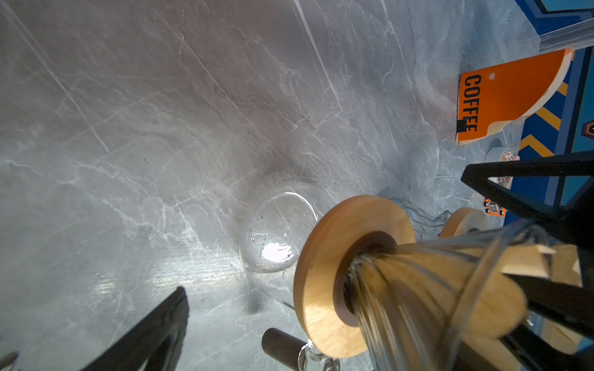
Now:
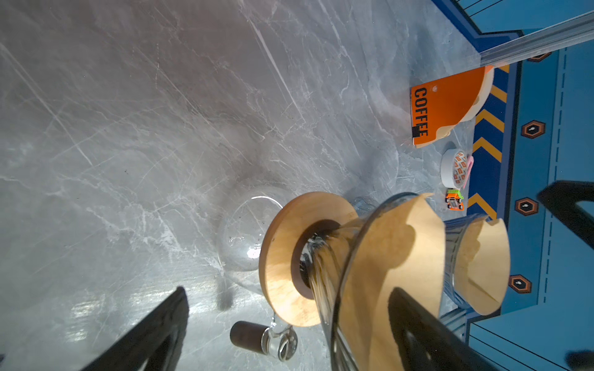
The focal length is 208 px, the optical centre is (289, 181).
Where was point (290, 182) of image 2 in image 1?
[321, 178]
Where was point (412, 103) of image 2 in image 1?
[460, 93]
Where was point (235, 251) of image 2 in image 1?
[259, 251]
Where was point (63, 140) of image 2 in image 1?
[77, 121]
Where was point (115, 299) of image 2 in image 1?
[132, 298]
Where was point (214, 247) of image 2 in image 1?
[237, 246]
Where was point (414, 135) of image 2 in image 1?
[459, 130]
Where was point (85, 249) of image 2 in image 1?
[101, 245]
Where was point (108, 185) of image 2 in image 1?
[126, 174]
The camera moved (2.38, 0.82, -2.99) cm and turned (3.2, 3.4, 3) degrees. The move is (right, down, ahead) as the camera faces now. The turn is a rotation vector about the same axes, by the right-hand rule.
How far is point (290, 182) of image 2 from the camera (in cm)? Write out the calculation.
Match in image 1: (321, 178)
Lens distortion: small
Without the rotation = (321, 178) rotated by (-3.2, -3.4, -3) degrees = (309, 188)
Parallax in x = 309 − 290 = 19 px
Pixels from centre = 309 − 289 = 20 px
Depth = (focal length × move right − pixels from centre × move ahead) ÷ parallax = (208 × 2.38 − 20 × (-2.99)) ÷ 19 = (495.04 − (-59.8)) ÷ 19 = 554.84 ÷ 19 = 29.2 cm
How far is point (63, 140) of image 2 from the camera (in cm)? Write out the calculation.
Match in image 1: (77, 121)
Lens distortion: small
Without the rotation = (77, 121) rotated by (-3.2, -3.4, -3) degrees = (51, 142)
Parallax in x = 51 − 63 = -12 px
Pixels from centre = 51 − 289 = -238 px
Depth = (focal length × move right − pixels from centre × move ahead) ÷ parallax = (208 × 2.38 − (-238) × (-2.99)) ÷ (-12) = (495.04 − 711.62) ÷ (-12) = -216.58 ÷ (-12) = 18.0 cm
